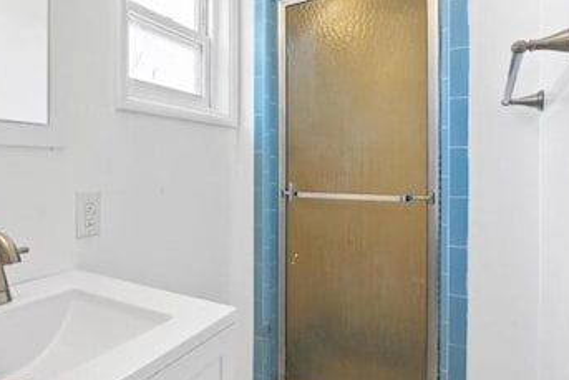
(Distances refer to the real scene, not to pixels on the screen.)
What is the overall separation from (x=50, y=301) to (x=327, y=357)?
48.3 inches

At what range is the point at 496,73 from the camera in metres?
1.40

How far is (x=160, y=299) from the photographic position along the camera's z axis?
850mm

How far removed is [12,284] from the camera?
0.85m

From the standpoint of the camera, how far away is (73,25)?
38.9 inches

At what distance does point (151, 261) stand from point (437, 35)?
1249mm

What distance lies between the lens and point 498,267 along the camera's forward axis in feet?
4.66

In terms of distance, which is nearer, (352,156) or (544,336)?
(544,336)

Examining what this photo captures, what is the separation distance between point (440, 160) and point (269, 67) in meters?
0.74

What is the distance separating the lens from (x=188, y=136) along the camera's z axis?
1480mm

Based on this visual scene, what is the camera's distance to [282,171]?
1.77 meters

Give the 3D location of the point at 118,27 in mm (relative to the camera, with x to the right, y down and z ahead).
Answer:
(-505, -497, 1121)

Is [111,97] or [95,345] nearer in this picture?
[95,345]

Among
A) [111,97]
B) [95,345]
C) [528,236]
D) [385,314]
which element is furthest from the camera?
[385,314]

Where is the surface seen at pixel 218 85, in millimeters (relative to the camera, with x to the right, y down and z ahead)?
(-300, -460, 1721)

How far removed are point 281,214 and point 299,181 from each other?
163 mm

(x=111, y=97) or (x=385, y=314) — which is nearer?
(x=111, y=97)

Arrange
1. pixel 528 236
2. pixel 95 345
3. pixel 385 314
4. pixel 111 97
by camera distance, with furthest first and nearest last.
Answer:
1. pixel 385 314
2. pixel 528 236
3. pixel 111 97
4. pixel 95 345

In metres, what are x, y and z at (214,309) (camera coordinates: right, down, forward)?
(-0.15, 0.24, 0.82)

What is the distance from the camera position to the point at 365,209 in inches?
65.3

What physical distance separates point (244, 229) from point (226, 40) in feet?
2.73

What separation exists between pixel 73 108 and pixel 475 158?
1.23 metres

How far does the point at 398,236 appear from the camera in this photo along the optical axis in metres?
1.62
